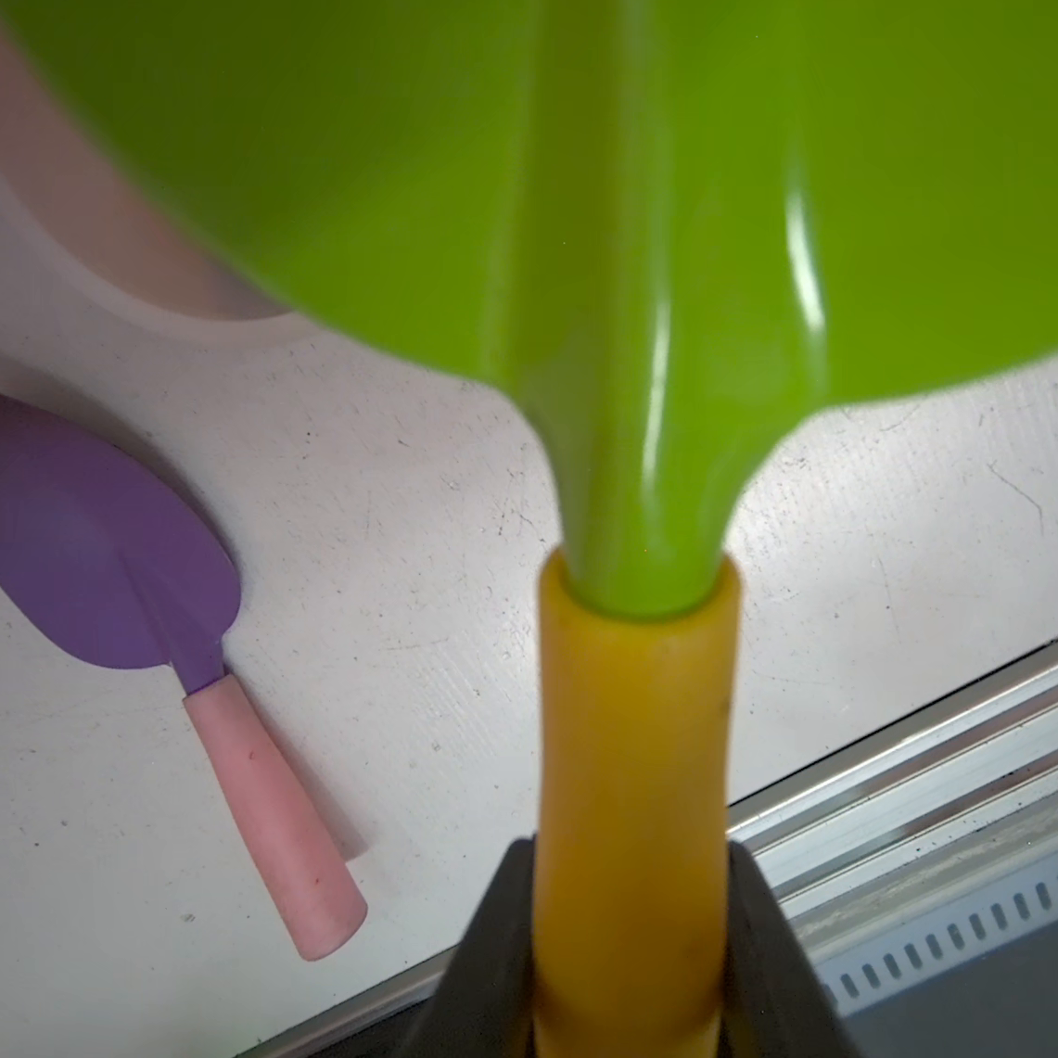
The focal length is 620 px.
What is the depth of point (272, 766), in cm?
22.6
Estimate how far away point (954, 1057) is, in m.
0.319
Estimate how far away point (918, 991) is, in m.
0.303
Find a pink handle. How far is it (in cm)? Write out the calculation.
Pixel: (293, 849)
Edge pixels: (210, 684), (340, 945)
Size in pixels = √((340 - 210)² + (945 - 684)²) = 292 px
Actual size ≈ 10.0 cm
Depth = focal length × actual size / size in pixels = 620 × 10.0 / 292 = 21.2 cm
